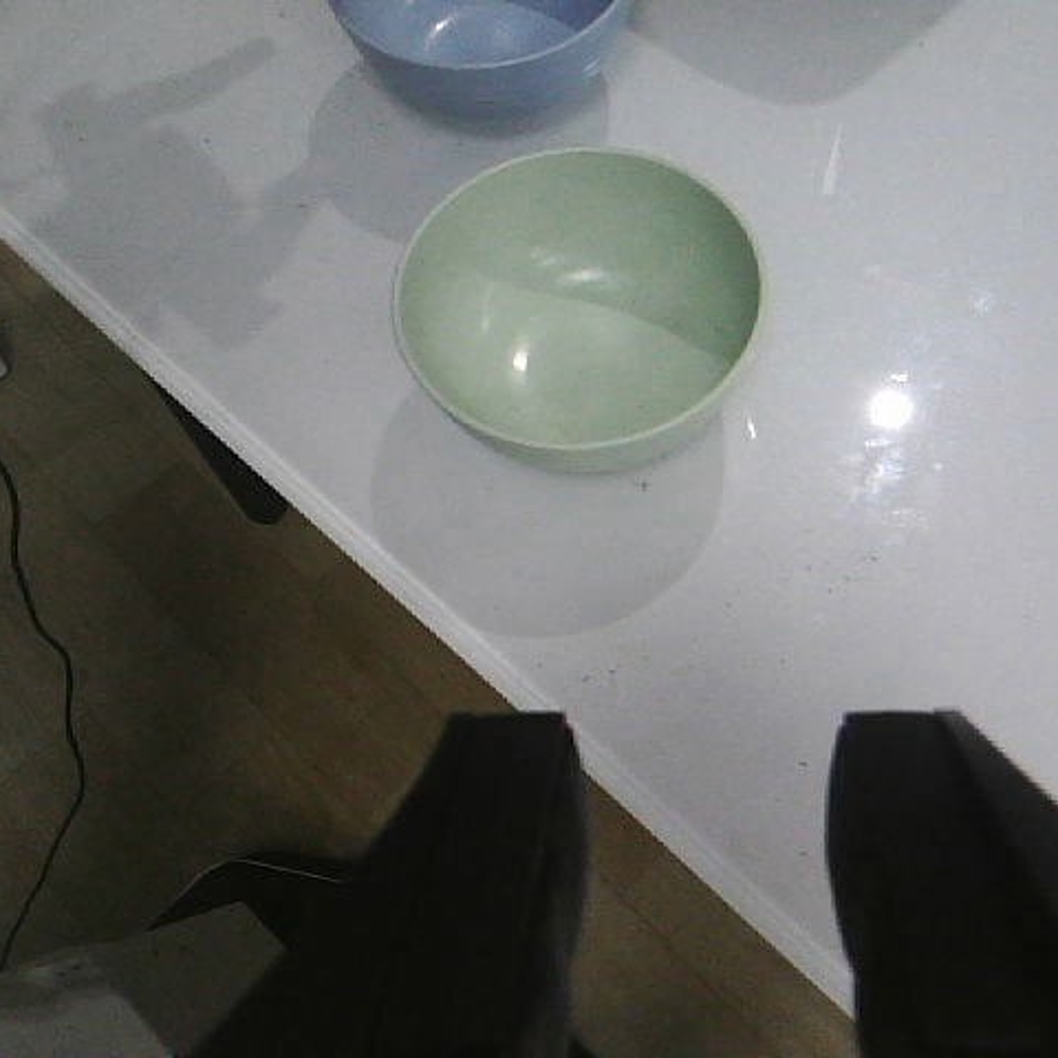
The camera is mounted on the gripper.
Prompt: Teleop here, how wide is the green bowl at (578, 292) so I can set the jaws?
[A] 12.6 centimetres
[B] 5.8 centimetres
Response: A

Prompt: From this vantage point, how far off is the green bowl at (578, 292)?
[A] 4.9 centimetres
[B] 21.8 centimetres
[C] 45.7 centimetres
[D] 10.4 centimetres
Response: C

